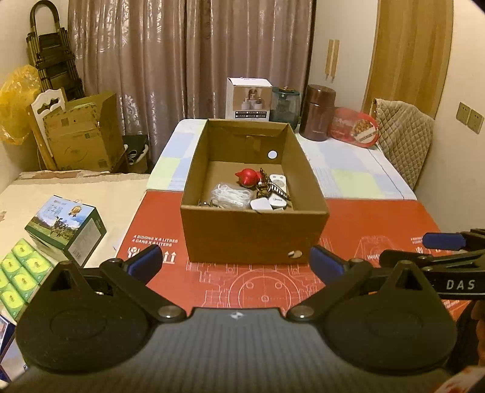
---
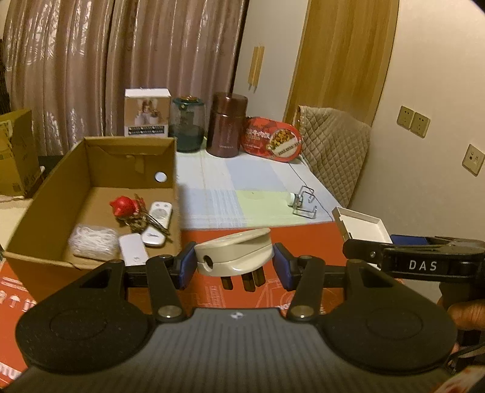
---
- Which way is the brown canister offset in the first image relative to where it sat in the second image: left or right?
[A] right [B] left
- [A]
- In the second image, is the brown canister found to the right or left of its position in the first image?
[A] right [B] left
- [B]
